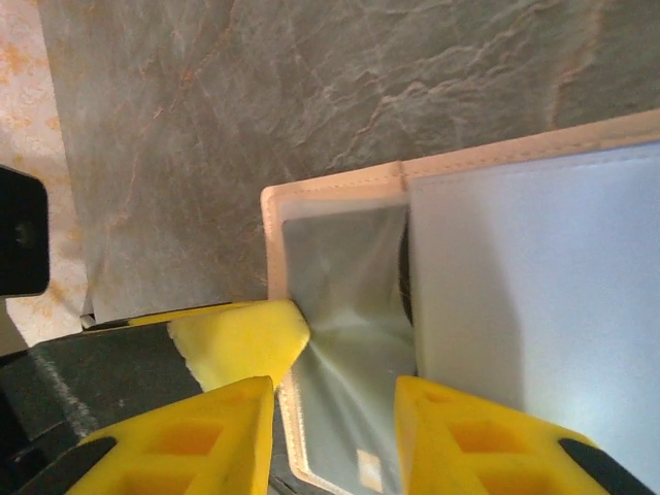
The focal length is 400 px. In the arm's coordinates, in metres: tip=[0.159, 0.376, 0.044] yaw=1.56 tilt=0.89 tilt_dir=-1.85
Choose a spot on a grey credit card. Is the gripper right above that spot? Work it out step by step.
Grey credit card: pixel (351, 423)
Where the gripper would land: (392, 366)
Offset right in the image ≈ -0.015 m
Offset up in the image ≈ -0.026 m
Image right, in the arm's axes = (cos(yaw), sin(yaw)) = (cos(1.56), sin(1.56)) = (0.011, 1.000)
Image up, in the arm's axes = (-sin(yaw), cos(yaw)) = (-1.000, 0.011)
Move = offset right × image right + offset up × image up = -0.015 × (0.011, 1.000) + (-0.026) × (-1.000, 0.011) = (0.026, -0.015) m
Goal = tip + move = (0.159, 0.376) + (0.026, -0.015) = (0.185, 0.361) m
Distance to move = √(0.026² + (-0.015)²) = 0.030 m
Lined up (within 0.02 m)? 0.030 ≥ 0.02, so no
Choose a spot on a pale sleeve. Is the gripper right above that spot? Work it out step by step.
Pale sleeve: pixel (536, 309)
Where the gripper would land: (392, 366)
Offset right in the image ≈ 0.034 m
Offset up in the image ≈ 0.026 m
Image right, in the arm's axes = (cos(yaw), sin(yaw)) = (cos(1.56), sin(1.56)) = (0.011, 1.000)
Image up, in the arm's axes = (-sin(yaw), cos(yaw)) = (-1.000, 0.011)
Move = offset right × image right + offset up × image up = 0.034 × (0.011, 1.000) + 0.026 × (-1.000, 0.011) = (-0.026, 0.034) m
Goal = tip + move = (0.159, 0.376) + (-0.026, 0.034) = (0.133, 0.410) m
Distance to move = √((-0.026)² + 0.034²) = 0.043 m
Lined up (within 0.02 m)? 0.043 ≥ 0.02, so no
